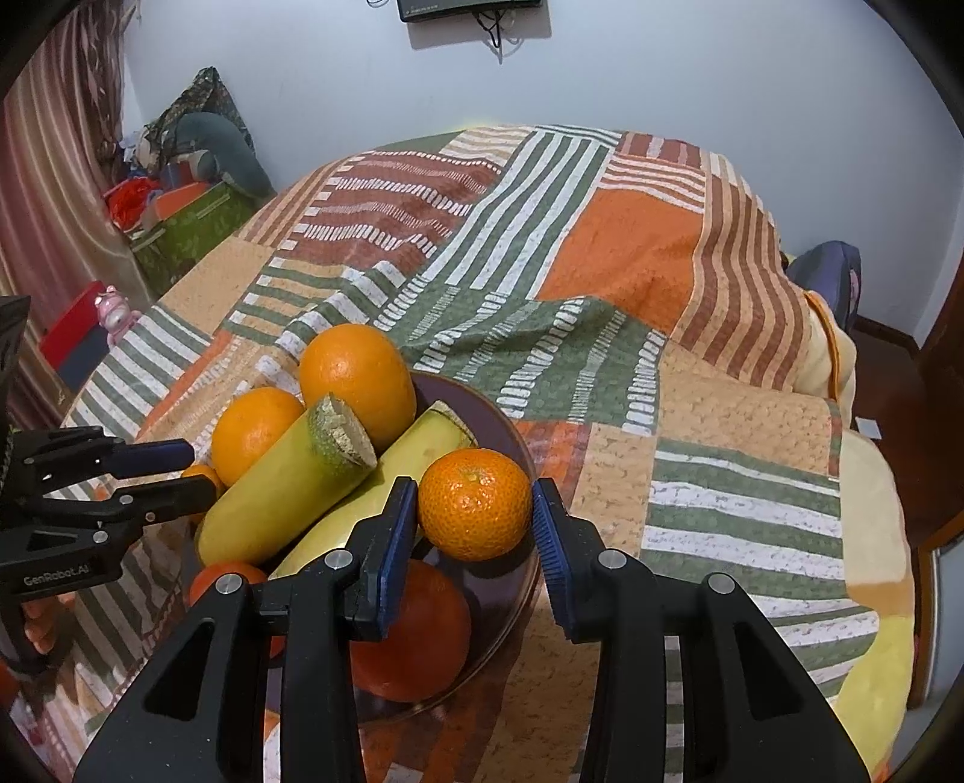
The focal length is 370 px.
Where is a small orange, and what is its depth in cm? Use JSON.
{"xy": [473, 493], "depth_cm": 11.2}
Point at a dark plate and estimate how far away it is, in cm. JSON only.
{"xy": [497, 588], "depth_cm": 12.3}
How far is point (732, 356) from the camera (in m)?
0.233
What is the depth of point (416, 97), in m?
0.878
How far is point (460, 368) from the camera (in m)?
0.238
